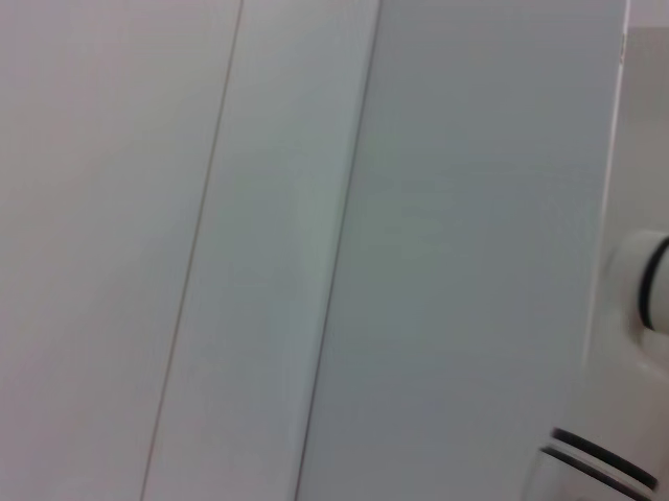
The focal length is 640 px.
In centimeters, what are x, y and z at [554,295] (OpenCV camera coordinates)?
(32.2, 6.1, 90.8)

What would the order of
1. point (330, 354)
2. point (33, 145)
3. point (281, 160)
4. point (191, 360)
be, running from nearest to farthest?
point (33, 145)
point (191, 360)
point (281, 160)
point (330, 354)

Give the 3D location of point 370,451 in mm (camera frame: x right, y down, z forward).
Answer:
(64, 296, 953)

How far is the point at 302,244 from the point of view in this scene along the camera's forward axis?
0.92 metres

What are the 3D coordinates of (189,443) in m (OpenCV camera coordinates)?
(-0.156, 0.216, 0.727)

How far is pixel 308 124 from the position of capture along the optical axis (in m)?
0.89

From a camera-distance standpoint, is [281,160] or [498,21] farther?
[498,21]

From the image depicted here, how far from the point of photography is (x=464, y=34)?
1.02 meters

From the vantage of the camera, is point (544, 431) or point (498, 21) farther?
point (498, 21)

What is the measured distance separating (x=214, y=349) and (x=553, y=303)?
48.0 centimetres

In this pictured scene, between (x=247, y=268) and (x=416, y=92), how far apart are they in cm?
43.4

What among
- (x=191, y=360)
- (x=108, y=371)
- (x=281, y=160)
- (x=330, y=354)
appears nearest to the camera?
(x=108, y=371)

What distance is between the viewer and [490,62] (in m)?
1.00

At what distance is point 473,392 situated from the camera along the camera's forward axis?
36.20 inches

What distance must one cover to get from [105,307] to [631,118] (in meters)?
2.07

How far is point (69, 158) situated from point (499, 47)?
712 mm

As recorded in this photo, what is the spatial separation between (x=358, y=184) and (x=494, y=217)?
0.22 meters

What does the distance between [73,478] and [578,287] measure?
0.68 metres

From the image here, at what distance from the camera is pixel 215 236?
726 millimetres

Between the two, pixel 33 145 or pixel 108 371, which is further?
pixel 108 371

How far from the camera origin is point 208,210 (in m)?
0.71

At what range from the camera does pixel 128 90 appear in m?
0.58

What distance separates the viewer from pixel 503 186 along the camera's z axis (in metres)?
0.96
